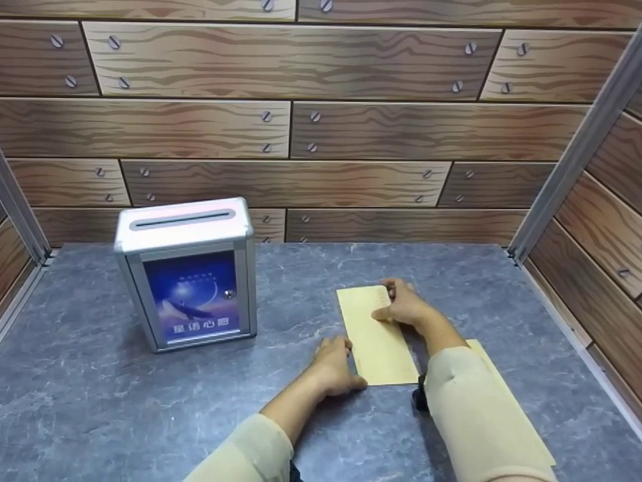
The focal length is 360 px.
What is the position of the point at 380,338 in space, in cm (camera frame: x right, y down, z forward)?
(11.4, 18.9, 73.2)

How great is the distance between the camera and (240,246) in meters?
0.54

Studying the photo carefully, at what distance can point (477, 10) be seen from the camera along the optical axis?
2.056 feet

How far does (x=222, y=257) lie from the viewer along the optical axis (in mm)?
542

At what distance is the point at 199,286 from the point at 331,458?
1.082ft

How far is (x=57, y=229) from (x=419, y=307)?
827 millimetres

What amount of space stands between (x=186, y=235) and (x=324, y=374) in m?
0.29

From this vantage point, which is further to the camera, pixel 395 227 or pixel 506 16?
pixel 395 227

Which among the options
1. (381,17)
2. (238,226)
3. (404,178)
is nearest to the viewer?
(238,226)

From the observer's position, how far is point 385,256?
0.91m

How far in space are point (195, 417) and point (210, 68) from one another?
1.944 ft

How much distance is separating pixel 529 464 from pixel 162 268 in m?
0.51

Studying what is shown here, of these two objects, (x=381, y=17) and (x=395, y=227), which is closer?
(x=381, y=17)

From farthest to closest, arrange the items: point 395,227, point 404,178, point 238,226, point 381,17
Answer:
point 395,227 > point 404,178 > point 381,17 > point 238,226

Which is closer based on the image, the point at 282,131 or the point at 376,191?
the point at 282,131

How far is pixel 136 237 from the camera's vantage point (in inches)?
19.22

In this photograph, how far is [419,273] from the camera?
880 mm

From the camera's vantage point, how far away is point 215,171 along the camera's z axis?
0.75 metres

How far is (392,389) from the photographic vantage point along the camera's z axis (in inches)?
26.02

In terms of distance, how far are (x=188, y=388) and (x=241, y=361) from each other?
0.10m

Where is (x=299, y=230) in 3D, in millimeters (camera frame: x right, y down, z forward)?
(-53, -26, 894)

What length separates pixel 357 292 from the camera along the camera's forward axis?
0.80 meters

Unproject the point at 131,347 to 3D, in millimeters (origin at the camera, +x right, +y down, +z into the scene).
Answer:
(-356, 201, 651)
